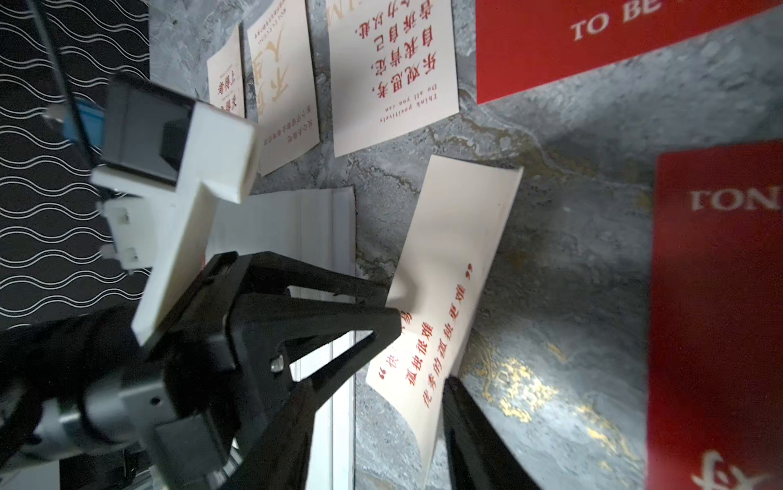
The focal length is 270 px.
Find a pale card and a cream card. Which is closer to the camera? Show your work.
Pale card: at (466, 198), depth ~ 14.1 cm
Cream card: at (390, 39), depth ~ 16.9 cm
Comparison: 14.1 < 16.9
Closer to the camera: pale card
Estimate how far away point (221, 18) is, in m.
0.329
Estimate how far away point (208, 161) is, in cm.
10.0
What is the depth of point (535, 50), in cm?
11.9
